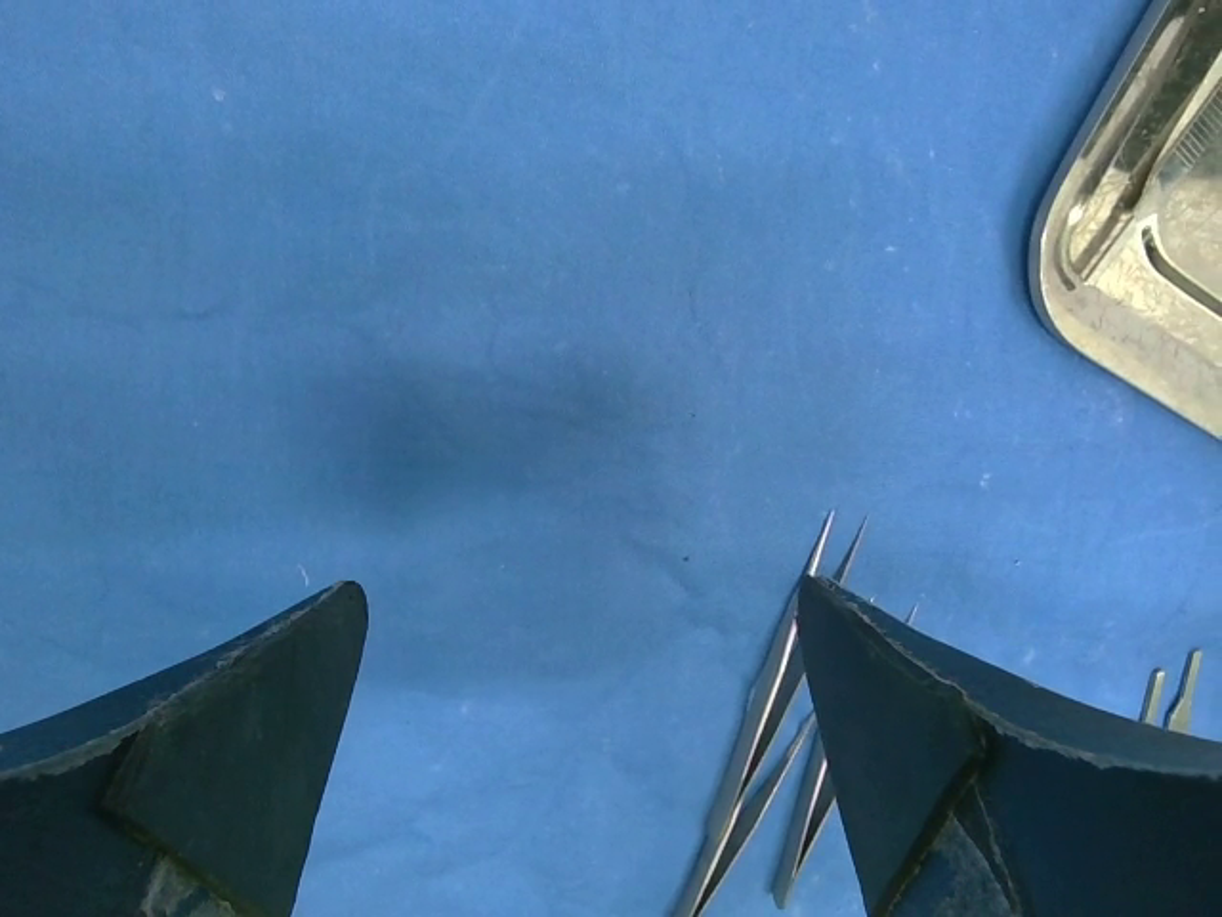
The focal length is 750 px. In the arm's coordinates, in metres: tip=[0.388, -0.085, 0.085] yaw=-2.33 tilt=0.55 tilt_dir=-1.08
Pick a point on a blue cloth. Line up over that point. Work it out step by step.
Blue cloth: at (516, 316)
Spot straight below the gripper: (548, 487)
Gap right in the image ≈ -0.007 m
Gap up in the image ≈ 0.047 m
Image right, in the arm's axes = (cos(yaw), sin(yaw)) = (cos(-2.33), sin(-2.33)) = (-0.688, -0.725)
Image up, in the arm's axes = (-sin(yaw), cos(yaw)) = (0.725, -0.688)
Move = gap right × image right + gap up × image up = -0.007 × (-0.688, -0.725) + 0.047 × (0.725, -0.688) = (0.039, -0.027) m
New position = tip + move = (0.388, -0.085) + (0.039, -0.027) = (0.427, -0.112) m
Length of the move = √(0.039² + (-0.027)²) = 0.047 m
Lined up already (within 0.02 m)? 0.047 ≥ 0.02, so no
